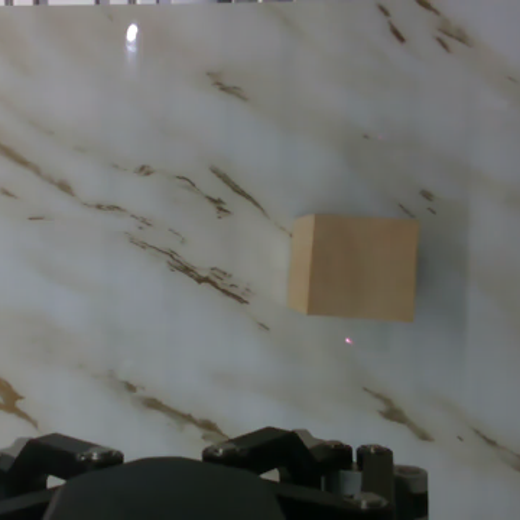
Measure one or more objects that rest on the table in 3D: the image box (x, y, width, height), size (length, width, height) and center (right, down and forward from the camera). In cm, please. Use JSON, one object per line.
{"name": "light wooden block", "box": [287, 215, 132, 107], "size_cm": [6.3, 5.6, 6.2], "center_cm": [5.0, 0.4, 40.6]}

